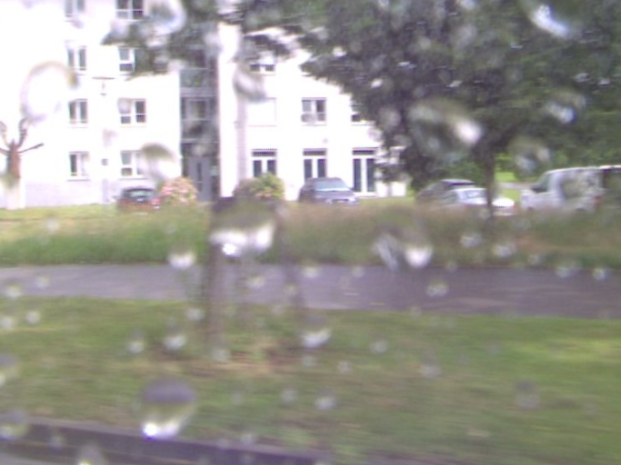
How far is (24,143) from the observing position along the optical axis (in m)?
44.1

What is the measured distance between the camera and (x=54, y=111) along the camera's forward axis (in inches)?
1853

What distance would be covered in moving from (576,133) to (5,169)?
3786 centimetres

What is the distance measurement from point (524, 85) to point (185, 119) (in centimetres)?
3698

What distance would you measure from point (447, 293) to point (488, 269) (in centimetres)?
236

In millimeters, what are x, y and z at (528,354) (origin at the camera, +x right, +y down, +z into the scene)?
(1820, 973, 7468)

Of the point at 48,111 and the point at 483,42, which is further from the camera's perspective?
the point at 48,111

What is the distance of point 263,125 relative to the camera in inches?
1945

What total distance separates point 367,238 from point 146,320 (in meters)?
7.75

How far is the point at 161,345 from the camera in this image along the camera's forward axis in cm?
762

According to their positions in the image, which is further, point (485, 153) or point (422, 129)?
point (485, 153)

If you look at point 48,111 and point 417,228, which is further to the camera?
point 48,111

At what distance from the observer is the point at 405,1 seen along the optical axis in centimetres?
1352

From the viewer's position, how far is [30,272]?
564 inches

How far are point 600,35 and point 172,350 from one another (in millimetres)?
10171

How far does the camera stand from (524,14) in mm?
15527

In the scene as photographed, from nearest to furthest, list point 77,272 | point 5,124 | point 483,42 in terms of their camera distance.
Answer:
point 483,42 < point 77,272 < point 5,124

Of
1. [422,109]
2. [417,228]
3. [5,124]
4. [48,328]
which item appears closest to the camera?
[48,328]

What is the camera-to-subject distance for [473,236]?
1565 centimetres

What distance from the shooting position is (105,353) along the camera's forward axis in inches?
295

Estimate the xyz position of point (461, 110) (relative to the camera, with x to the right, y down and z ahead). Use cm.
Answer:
(244, -190, 1433)

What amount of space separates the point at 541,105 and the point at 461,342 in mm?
7191

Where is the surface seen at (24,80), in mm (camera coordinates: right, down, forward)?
(-15041, -7719, 46669)
